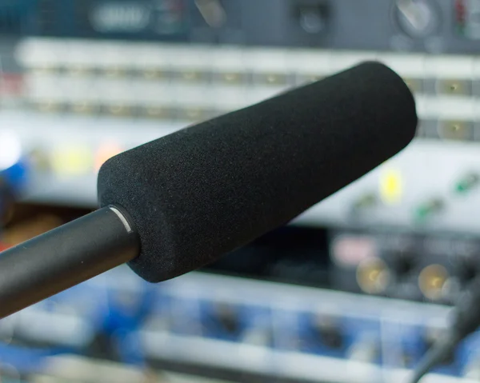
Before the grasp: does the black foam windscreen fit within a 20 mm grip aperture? no
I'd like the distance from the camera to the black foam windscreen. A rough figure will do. ~501 mm
